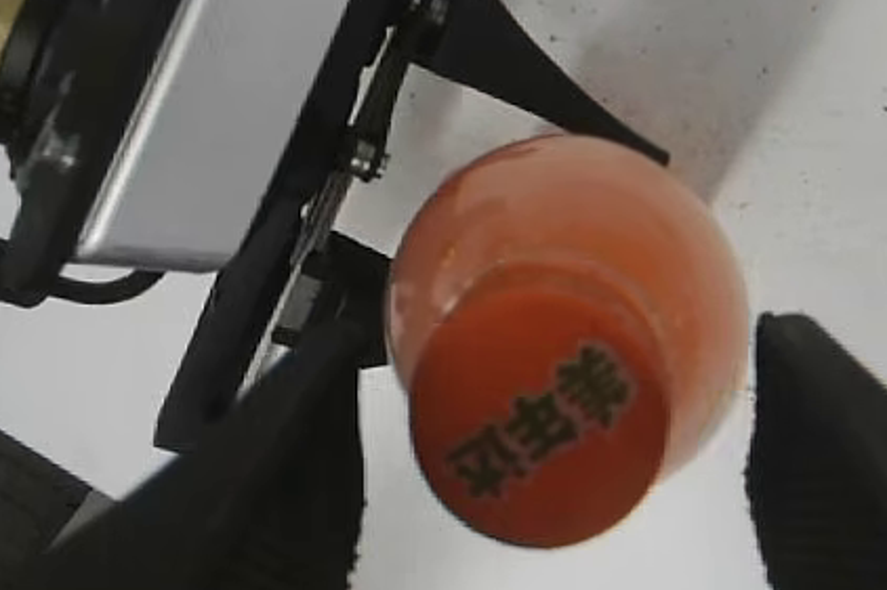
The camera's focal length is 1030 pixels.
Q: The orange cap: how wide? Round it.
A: Best guess: 3 cm.
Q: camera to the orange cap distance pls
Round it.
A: Its depth is about 11 cm.
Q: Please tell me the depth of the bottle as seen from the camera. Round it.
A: It's 11 cm away.
